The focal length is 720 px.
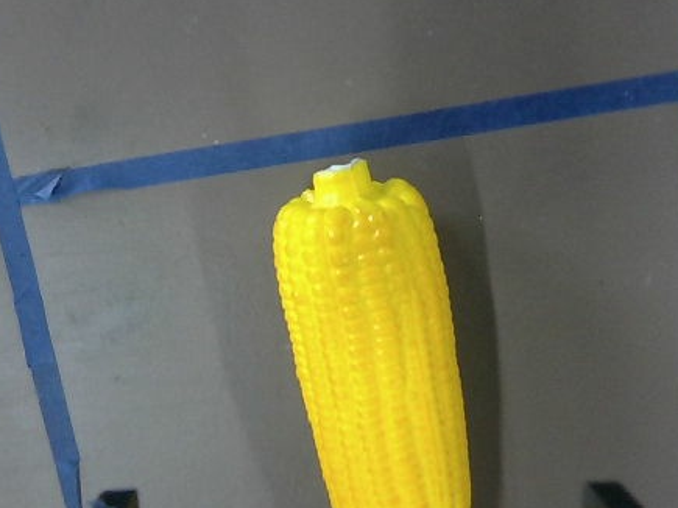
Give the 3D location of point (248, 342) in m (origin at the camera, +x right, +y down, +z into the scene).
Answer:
(-0.032, 0.031, 0.255)

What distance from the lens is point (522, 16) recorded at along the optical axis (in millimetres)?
230

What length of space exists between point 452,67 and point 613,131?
57 mm

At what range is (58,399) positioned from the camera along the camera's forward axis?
25.9cm

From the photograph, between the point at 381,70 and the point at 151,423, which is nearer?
the point at 381,70

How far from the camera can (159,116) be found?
23.5 centimetres

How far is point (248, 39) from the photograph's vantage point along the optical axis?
22.9 centimetres

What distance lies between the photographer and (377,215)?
0.20 meters

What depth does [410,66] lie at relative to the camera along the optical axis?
0.763ft

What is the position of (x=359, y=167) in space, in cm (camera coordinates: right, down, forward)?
(0.6, -2.6, 21.3)

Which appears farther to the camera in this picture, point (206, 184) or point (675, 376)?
point (675, 376)

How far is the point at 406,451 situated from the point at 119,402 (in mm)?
109

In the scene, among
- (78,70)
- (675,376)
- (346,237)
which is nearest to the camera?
(346,237)

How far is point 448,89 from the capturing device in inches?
9.24

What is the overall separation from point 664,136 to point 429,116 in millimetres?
77

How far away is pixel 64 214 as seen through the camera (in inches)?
9.54

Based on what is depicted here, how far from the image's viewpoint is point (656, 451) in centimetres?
26.9

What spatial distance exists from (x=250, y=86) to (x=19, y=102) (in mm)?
76

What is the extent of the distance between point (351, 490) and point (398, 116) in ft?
0.39

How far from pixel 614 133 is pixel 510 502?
138 mm

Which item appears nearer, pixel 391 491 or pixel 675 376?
pixel 391 491

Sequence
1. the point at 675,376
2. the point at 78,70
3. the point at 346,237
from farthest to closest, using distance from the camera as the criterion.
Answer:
the point at 675,376 > the point at 78,70 > the point at 346,237

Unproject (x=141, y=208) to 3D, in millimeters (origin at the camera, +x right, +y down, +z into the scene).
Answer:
(-67, -16, 242)
